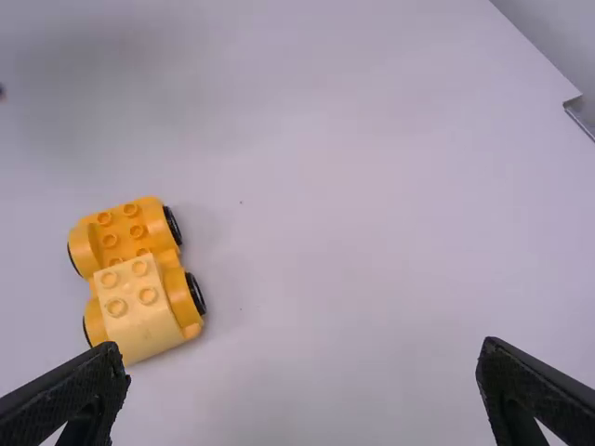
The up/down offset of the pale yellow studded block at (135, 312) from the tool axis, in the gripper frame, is 4.7 cm down.
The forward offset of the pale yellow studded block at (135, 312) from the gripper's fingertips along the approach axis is 7.7 cm.
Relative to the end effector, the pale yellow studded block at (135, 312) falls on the left.
